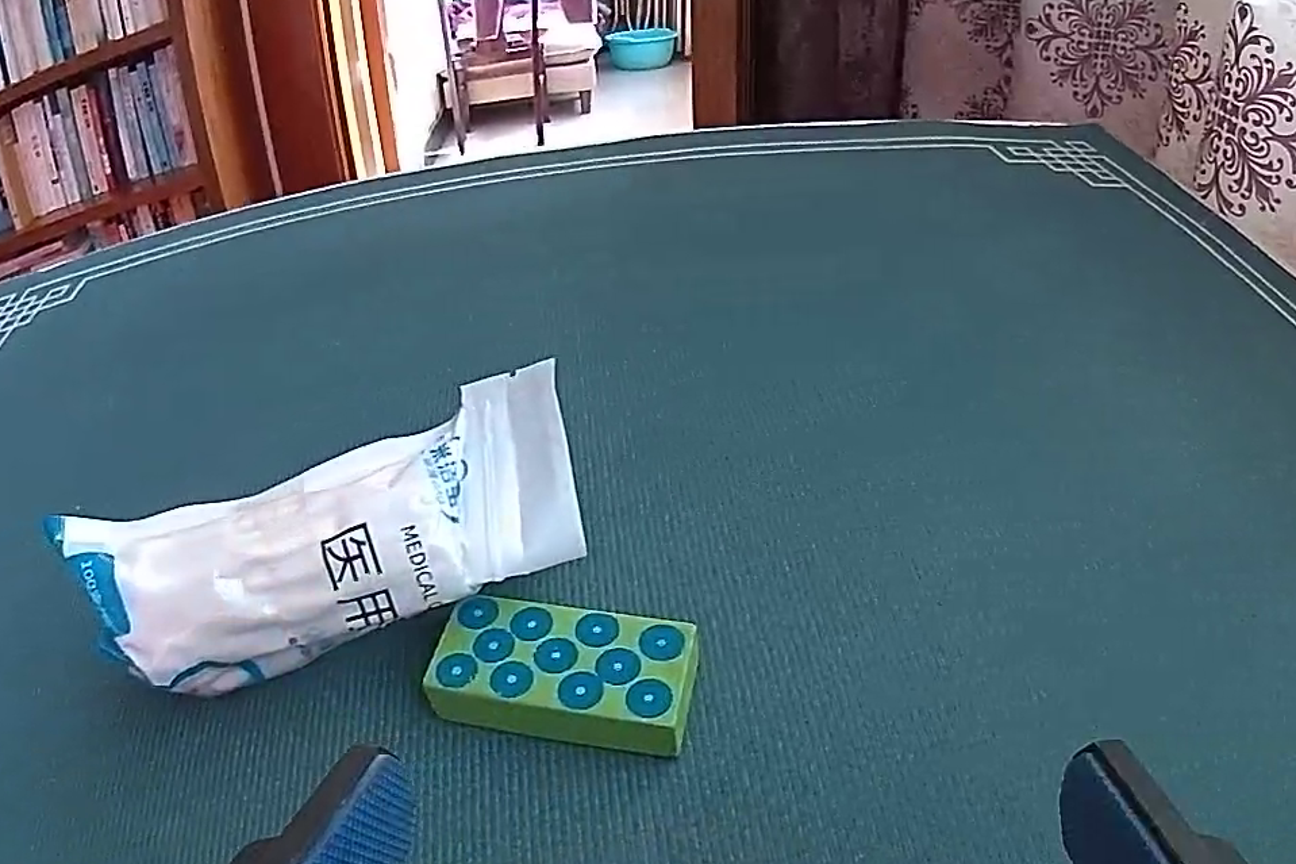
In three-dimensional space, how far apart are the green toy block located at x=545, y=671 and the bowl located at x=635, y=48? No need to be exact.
156 inches
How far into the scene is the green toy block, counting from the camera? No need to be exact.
7 inches
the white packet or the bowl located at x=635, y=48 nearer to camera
the white packet
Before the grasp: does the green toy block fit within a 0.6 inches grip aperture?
no
